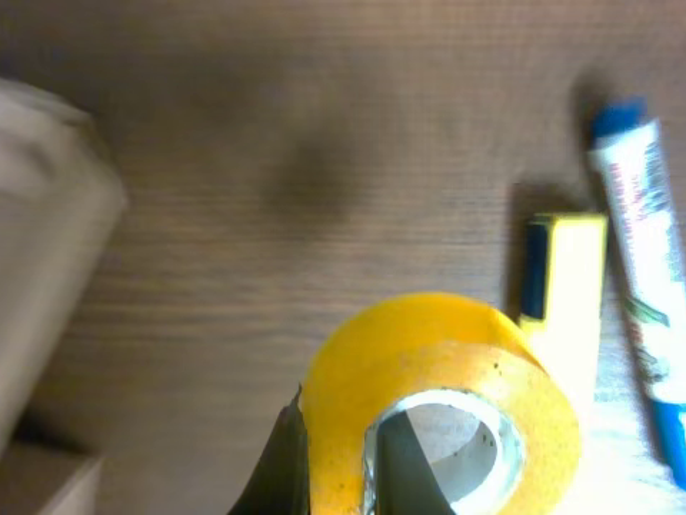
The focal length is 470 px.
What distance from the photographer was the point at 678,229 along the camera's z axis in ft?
0.518

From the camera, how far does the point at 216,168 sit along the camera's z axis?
159mm

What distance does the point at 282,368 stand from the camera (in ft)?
0.570

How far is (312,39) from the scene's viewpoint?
0.489 ft

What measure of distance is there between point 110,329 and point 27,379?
42 mm

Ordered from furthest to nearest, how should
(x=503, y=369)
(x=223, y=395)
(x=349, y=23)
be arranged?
1. (x=223, y=395)
2. (x=349, y=23)
3. (x=503, y=369)

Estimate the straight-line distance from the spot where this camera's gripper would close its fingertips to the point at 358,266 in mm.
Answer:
76

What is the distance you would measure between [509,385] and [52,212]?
6.39 inches

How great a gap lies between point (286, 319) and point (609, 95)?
5.23 inches

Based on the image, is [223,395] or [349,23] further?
[223,395]

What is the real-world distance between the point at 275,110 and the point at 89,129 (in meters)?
0.064

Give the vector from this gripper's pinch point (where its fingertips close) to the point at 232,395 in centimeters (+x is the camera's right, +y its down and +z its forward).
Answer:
(-4.3, 1.8, 8.2)

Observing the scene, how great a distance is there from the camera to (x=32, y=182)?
0.163m

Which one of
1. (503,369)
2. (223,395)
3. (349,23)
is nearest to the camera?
(503,369)

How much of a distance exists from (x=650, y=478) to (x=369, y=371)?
0.168 metres

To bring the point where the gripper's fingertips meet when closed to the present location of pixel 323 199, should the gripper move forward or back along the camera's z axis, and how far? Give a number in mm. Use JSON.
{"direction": "forward", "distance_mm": 65}

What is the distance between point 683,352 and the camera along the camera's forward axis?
0.497ft

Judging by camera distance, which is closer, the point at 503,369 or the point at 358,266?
the point at 503,369

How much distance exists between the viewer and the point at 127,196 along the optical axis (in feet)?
0.532

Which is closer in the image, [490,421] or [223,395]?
[490,421]

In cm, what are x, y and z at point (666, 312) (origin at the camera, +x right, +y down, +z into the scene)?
(10.5, 1.8, 14.9)

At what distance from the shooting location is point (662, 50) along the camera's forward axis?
0.146 meters

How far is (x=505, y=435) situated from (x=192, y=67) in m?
0.141

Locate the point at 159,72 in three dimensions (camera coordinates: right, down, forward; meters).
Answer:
(-0.061, -0.061, 0.153)

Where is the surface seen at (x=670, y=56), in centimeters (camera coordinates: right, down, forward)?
(10.5, -6.4, 14.6)

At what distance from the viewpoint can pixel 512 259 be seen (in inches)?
6.37

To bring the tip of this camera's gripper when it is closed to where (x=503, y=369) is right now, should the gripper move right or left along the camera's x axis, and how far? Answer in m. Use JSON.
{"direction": "right", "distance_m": 0.026}
